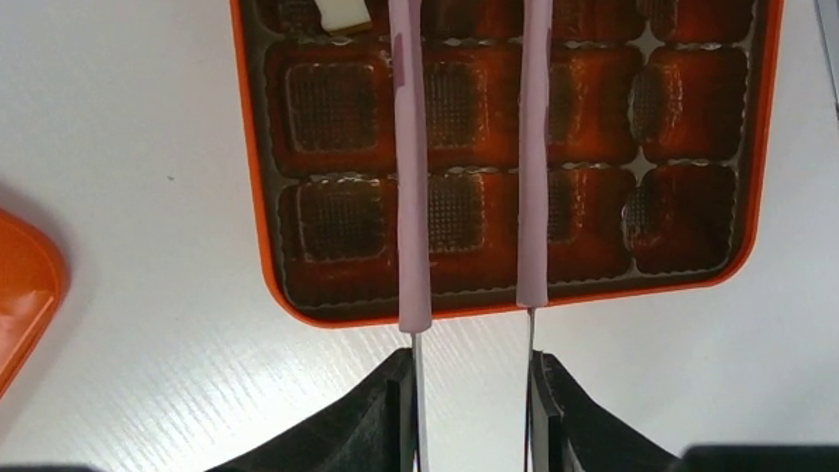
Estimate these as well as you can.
Would a gripper entering from the right border of the photo reach the orange compartmented box seen at (x=664, y=33) sooner than one entering from the left border?
yes

If this photo were cut into a left photo and a right photo, which one, right or left, would the orange compartmented box seen at (x=664, y=33) mostly fit into?
right

